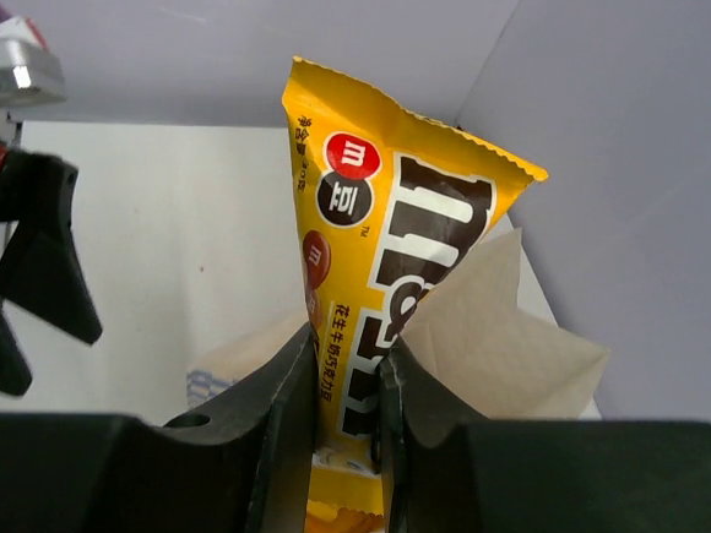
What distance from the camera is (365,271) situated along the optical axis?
0.11 m

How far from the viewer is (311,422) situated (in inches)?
4.89

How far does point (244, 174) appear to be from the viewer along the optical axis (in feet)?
2.31

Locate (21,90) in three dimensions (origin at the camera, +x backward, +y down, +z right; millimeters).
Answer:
(-249, -89, -169)

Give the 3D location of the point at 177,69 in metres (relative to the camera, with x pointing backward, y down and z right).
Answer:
(-0.696, -0.281, -0.254)

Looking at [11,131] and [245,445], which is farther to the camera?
[11,131]

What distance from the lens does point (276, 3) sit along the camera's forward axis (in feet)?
2.13

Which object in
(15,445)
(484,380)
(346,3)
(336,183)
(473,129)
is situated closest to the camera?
(15,445)

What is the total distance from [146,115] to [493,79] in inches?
22.15

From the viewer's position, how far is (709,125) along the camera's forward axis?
0.49 m

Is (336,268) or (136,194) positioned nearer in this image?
(336,268)

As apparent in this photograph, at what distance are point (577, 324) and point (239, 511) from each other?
717 mm

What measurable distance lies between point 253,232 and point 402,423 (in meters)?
0.60

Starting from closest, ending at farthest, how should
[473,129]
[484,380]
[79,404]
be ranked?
[484,380] < [79,404] < [473,129]

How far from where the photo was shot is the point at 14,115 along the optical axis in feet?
2.19

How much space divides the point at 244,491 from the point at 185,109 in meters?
0.79

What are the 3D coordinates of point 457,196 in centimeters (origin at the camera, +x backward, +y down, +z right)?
(-10.7, -1.6, 2.3)

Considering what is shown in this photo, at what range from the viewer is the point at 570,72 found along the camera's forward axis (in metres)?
0.66

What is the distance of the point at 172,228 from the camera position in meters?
0.63

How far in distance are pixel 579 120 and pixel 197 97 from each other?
55.8 centimetres

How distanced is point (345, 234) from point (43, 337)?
535 millimetres

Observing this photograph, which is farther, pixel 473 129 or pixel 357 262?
pixel 473 129

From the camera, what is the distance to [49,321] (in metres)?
0.33
